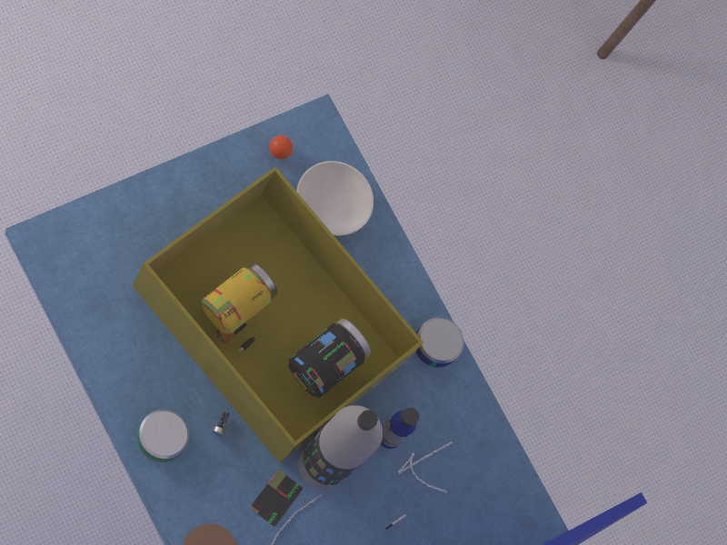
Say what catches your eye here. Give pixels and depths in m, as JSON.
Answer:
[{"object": "ball", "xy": [281, 147], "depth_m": 3.895}, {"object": "bowl", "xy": [337, 196], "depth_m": 3.932}]

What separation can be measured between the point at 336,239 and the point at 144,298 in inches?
13.70

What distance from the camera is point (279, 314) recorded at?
3.832 m

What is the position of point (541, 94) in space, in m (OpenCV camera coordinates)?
(0.415, -0.415, 5.106)

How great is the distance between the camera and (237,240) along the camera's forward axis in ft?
12.657

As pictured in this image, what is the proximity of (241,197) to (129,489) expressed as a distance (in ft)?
3.321

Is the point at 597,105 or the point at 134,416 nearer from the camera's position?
the point at 134,416

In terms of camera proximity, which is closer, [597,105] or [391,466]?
[391,466]

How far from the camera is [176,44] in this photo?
193.39 inches

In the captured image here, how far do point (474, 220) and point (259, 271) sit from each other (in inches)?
52.27

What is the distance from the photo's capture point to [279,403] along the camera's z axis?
12.400 ft

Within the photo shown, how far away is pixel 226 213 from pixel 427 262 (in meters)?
1.159

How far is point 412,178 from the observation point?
4952 mm

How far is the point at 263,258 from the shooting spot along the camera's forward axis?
3859mm

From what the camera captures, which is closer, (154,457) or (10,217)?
(154,457)

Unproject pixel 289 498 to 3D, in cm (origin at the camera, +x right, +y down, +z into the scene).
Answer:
(-12.6, 38.5, 373.2)

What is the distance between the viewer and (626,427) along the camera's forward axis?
16.035 feet

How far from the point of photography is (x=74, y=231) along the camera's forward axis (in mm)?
3790
